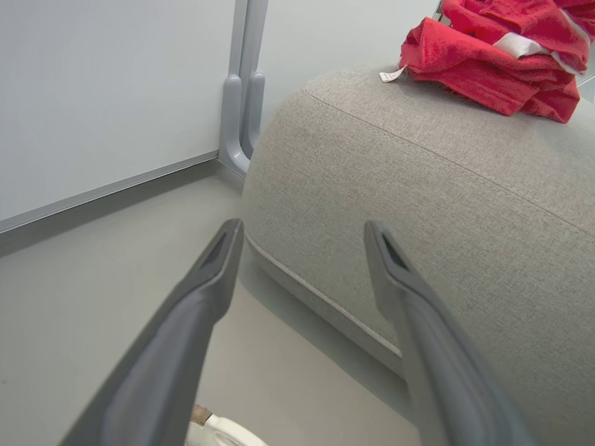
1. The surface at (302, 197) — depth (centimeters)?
33.5 cm
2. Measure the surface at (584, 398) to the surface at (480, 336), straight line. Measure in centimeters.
9.4 cm
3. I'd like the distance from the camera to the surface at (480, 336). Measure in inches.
11.1 in
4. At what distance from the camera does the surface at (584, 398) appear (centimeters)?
25.2 cm
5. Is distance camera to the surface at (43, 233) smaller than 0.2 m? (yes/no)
no
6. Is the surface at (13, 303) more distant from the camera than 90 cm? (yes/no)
no
